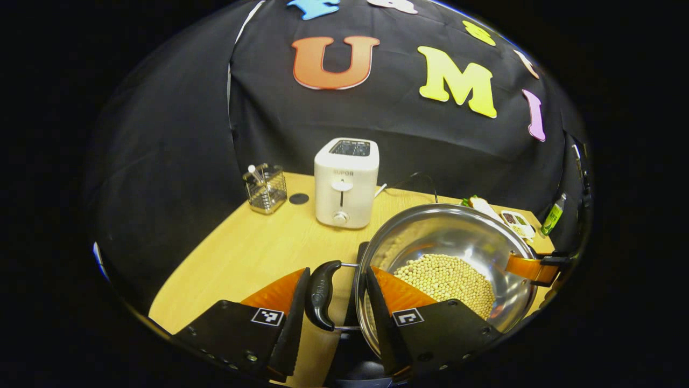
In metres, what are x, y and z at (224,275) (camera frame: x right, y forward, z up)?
(-0.199, 0.209, -0.150)

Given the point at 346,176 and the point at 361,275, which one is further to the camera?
the point at 346,176

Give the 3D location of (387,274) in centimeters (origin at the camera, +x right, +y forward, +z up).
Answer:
(3.7, 12.7, -7.4)

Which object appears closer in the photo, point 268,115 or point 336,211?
point 336,211

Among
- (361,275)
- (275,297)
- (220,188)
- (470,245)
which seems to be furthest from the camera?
(220,188)

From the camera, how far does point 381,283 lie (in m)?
0.11

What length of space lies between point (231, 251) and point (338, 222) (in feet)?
0.72

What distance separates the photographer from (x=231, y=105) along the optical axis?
0.48 meters

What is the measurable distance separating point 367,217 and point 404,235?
0.13 metres

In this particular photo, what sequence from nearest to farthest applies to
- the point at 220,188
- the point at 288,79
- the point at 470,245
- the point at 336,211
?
the point at 470,245 → the point at 336,211 → the point at 288,79 → the point at 220,188

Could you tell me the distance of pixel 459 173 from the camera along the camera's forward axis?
548 mm

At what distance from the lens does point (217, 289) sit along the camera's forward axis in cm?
18.0

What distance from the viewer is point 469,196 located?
1.890 feet

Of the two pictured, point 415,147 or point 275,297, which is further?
point 415,147

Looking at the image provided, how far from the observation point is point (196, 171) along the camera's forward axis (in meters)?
0.45

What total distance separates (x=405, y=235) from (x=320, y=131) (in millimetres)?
482

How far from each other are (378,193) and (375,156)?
197mm

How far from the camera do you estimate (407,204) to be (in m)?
0.46

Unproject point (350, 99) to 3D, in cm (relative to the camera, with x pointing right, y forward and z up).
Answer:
(2.5, 48.1, 36.0)

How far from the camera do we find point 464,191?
574mm

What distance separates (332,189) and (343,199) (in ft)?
0.09

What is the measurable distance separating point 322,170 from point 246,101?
527 mm

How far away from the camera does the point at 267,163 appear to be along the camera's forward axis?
2.030 ft
